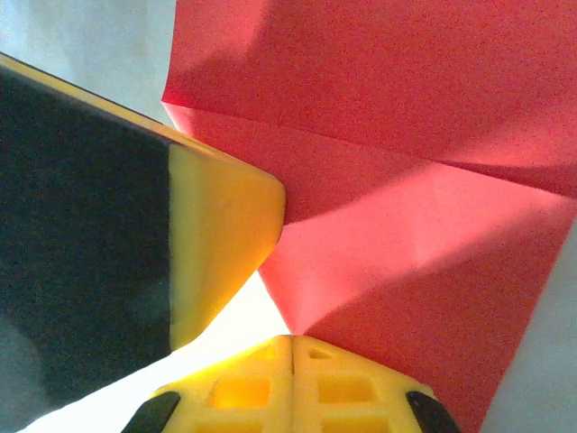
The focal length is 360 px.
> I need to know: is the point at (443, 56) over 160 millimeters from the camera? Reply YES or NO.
NO.
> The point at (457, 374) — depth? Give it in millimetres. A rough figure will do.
About 73 millimeters.
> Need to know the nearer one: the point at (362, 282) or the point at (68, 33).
The point at (362, 282).
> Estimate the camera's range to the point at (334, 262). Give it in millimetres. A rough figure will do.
About 81 millimeters.
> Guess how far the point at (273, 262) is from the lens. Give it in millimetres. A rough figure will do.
About 90 millimeters.
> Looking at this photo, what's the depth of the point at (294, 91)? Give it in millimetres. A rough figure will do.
About 82 millimeters.
